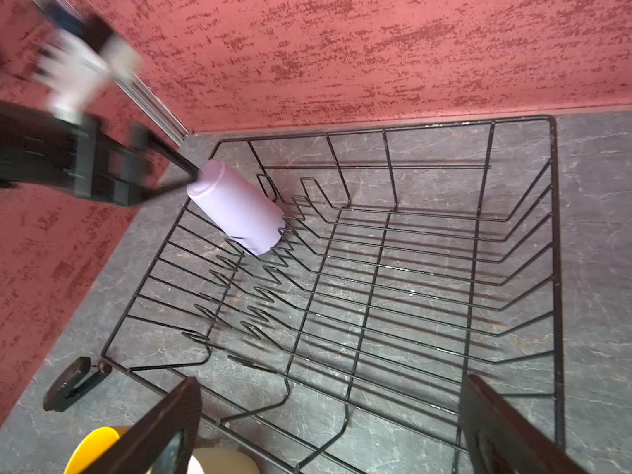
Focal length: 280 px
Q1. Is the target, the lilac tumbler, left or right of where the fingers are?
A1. Left.

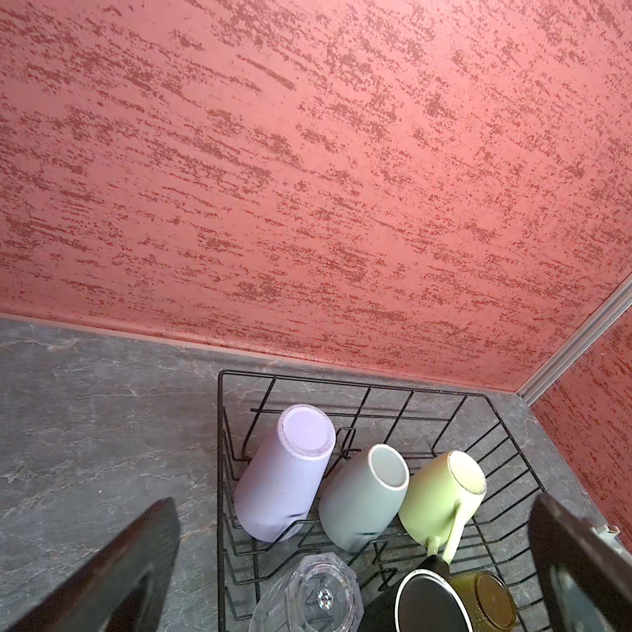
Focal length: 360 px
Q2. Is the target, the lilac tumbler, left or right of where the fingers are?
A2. Left.

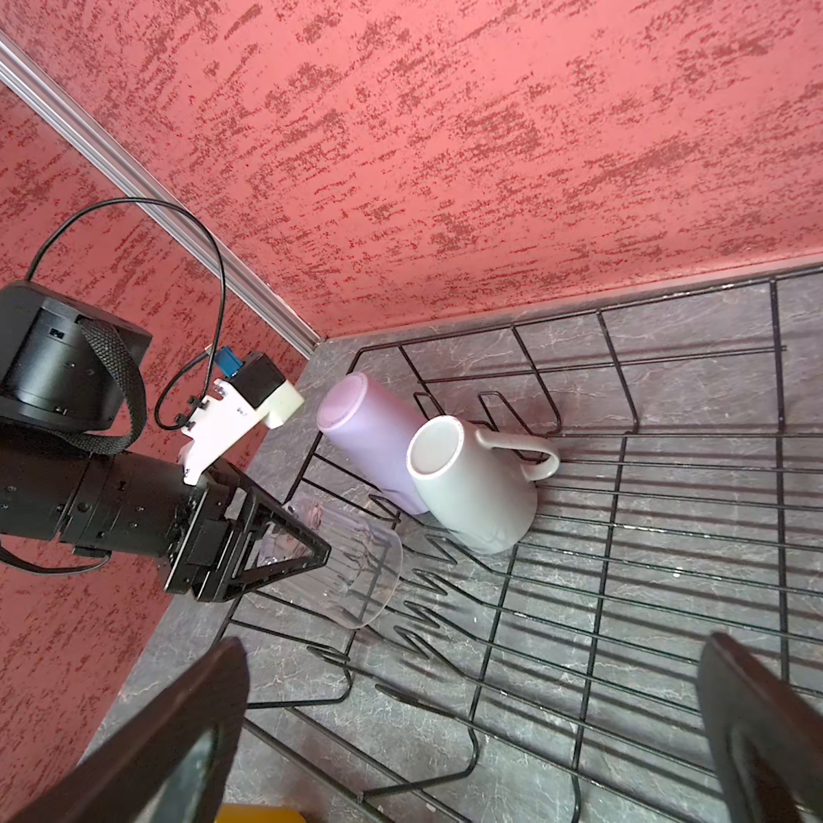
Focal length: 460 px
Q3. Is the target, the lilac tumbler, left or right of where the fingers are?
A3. Left.

